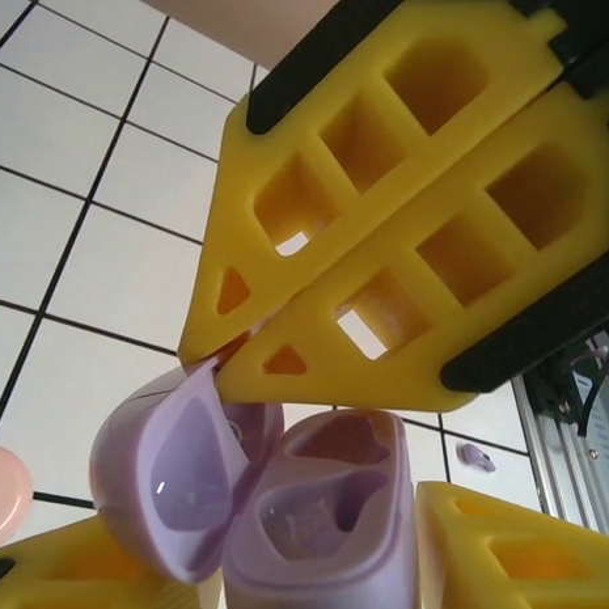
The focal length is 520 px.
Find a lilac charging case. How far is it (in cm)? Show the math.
Location: (304, 511)
Opposite edges: (94, 495), (411, 495)
Size in pixels = 411 − 94 = 317 px
Real size ≈ 3.9 cm
Distance from the camera = focal length × real size ÷ size in pixels = 520 × 3.9 ÷ 317 = 6.4 cm
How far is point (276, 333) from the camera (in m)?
0.07
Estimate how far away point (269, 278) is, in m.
0.07
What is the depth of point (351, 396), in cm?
7.1
